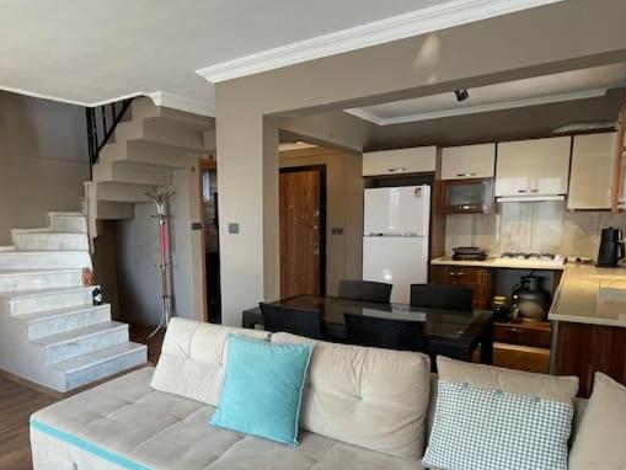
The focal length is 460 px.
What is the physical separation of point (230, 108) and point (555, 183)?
3325 millimetres

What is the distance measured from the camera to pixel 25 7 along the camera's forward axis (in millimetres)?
2386

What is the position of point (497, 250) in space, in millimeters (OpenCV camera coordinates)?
(2018, 216, 5590)

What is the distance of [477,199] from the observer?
5.50 metres

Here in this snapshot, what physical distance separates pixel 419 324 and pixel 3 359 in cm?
383

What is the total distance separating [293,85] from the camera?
3398 millimetres

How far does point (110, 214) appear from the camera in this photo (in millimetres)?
5663

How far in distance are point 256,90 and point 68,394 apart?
2885 mm

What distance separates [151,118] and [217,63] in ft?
4.49

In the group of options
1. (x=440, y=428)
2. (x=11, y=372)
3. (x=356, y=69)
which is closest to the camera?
(x=440, y=428)

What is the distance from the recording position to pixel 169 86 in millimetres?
4030

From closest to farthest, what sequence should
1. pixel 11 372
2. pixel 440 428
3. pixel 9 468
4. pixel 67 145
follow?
pixel 440 428
pixel 9 468
pixel 11 372
pixel 67 145

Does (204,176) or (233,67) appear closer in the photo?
(233,67)

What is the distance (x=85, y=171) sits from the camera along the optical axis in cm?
559

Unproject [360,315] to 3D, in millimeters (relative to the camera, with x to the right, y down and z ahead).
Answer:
(274, 514, 2896)

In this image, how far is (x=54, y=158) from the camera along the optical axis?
5213 millimetres

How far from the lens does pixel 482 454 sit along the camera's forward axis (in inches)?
69.2

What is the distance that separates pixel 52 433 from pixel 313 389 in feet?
4.54

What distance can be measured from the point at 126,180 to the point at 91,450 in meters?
3.75

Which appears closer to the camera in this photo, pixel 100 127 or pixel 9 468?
pixel 9 468

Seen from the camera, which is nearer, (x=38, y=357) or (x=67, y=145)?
(x=38, y=357)

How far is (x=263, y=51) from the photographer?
331 cm

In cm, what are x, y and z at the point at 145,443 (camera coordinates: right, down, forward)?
(-77, 96, 193)
